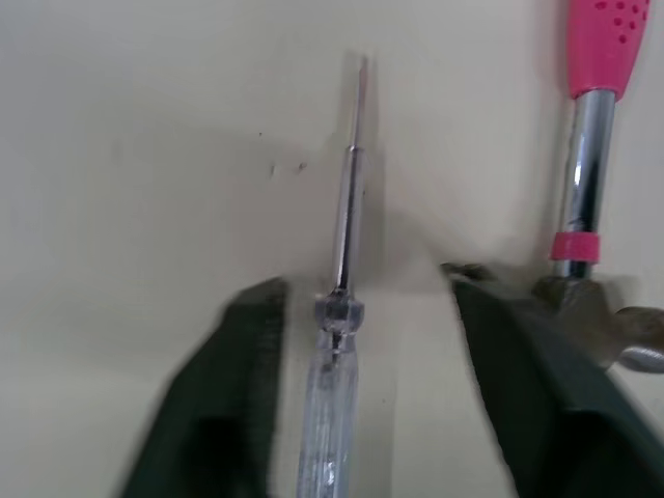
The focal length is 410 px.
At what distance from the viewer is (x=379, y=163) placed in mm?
108

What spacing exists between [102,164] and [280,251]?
0.047 meters

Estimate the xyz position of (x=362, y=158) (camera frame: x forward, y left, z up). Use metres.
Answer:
(0.106, -0.006, 0.023)

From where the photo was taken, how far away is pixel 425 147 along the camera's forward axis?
11.0 centimetres

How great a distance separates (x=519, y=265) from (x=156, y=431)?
0.322 ft

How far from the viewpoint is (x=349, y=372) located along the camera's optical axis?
10.0 cm

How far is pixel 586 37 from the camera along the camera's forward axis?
111 millimetres

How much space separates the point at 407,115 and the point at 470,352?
2.46 inches

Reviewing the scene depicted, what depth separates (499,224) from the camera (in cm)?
11.4

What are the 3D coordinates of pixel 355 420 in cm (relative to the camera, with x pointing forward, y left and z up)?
(10.5, -0.4, -4.4)

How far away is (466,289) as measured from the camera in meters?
0.088

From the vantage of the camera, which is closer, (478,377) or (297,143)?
(478,377)

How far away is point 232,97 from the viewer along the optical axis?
101mm

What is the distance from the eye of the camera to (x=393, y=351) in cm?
10.8

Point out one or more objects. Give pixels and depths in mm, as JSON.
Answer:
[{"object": "screwdriver", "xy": [348, 208], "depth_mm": 105}]

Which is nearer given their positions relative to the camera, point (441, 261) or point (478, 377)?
point (478, 377)

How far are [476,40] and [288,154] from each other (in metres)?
0.062
